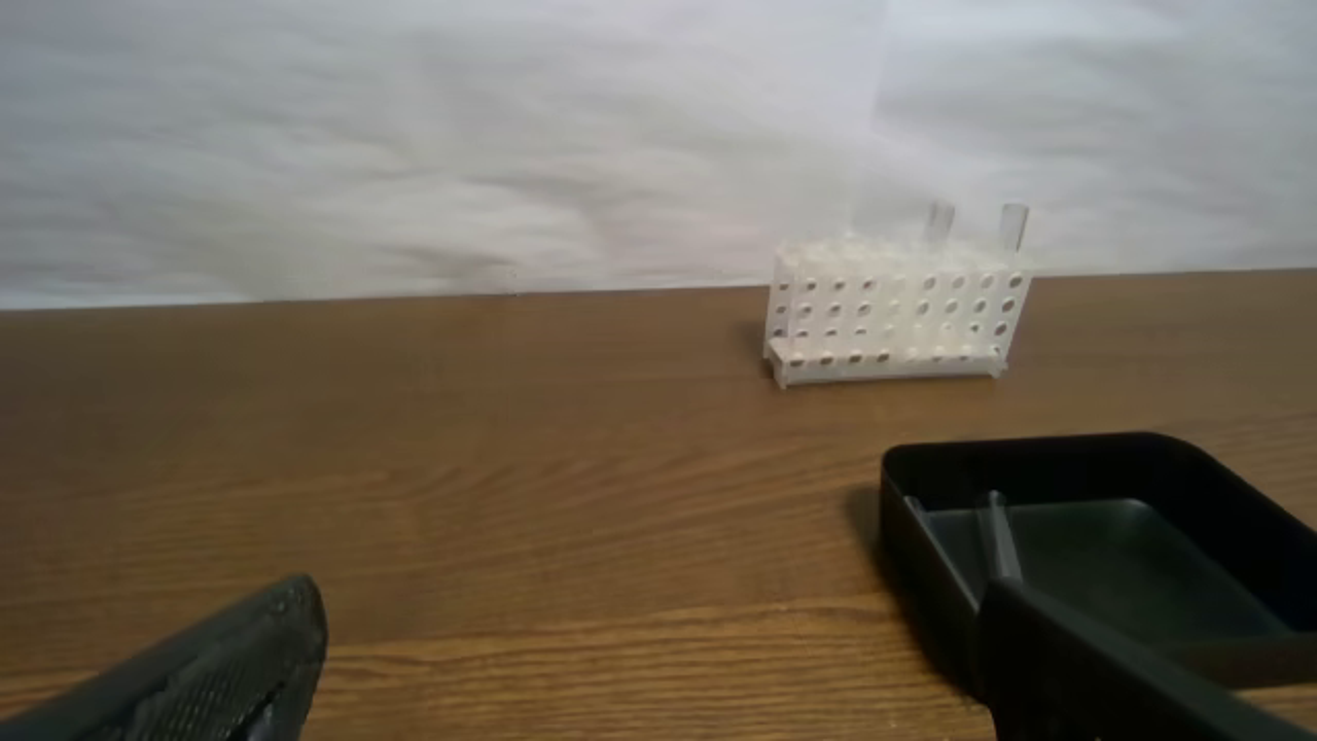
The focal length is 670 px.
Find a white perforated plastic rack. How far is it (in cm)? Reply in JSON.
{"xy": [890, 309], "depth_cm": 47.5}
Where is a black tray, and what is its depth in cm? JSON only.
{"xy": [1159, 544], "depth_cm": 35.2}
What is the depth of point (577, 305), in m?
0.606
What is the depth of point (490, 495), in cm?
38.1
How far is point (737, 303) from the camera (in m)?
0.617
